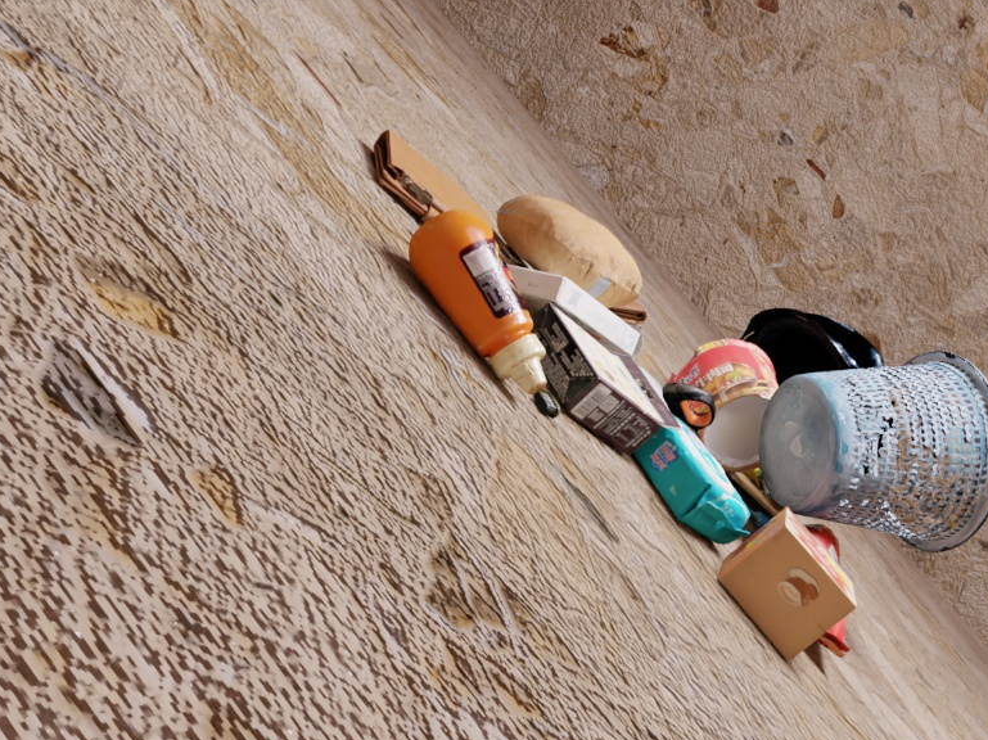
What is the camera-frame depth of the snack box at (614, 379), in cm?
104.9
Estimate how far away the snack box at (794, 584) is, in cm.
103.3
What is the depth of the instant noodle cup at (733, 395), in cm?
138.8
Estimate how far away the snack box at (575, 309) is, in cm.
112.6
